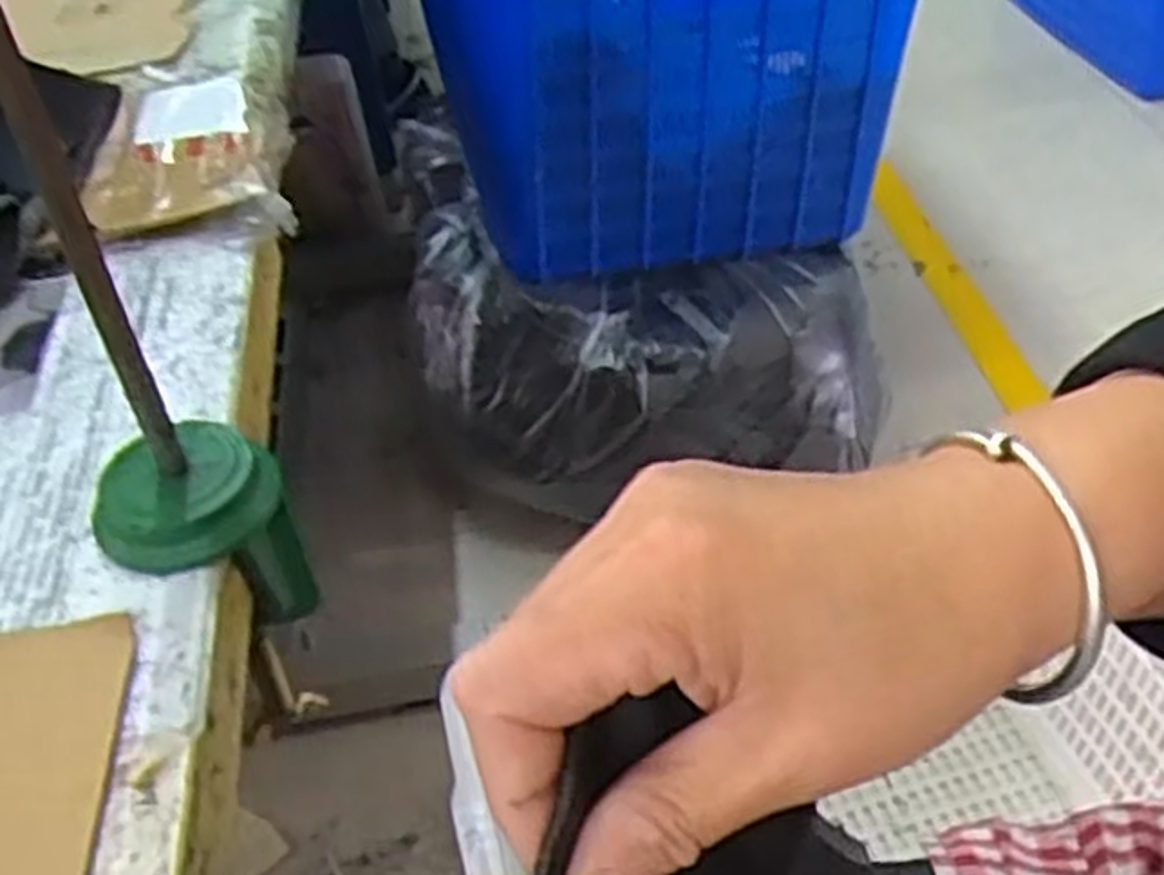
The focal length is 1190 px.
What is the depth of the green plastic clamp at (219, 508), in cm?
42.4
